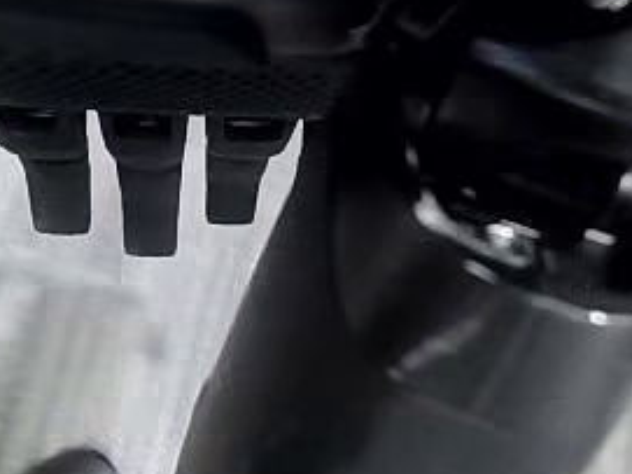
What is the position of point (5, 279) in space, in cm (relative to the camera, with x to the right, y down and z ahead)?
(-26.7, 3.6, 58.0)

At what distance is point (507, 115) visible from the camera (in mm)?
62

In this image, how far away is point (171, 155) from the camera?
127mm

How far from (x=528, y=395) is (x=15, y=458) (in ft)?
1.94

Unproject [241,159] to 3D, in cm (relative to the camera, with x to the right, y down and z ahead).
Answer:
(-1.3, -1.4, 12.3)

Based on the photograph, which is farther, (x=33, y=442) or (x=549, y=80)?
(x=33, y=442)

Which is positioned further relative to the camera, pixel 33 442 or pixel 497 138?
pixel 33 442

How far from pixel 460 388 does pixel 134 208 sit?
104 mm

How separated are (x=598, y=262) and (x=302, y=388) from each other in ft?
0.10

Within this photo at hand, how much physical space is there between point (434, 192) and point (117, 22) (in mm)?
31

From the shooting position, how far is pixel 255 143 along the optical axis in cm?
11.3

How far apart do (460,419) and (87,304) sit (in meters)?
0.58

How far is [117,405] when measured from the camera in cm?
59.8

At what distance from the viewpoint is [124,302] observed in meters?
0.61

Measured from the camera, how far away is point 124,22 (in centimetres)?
6.0

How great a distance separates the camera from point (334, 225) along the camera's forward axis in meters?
0.07

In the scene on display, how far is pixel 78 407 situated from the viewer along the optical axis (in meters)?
0.59

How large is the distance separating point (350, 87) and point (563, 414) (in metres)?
0.04

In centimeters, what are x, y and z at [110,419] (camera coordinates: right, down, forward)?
(-17.8, 15.8, 59.4)

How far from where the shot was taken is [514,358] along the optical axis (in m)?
0.06
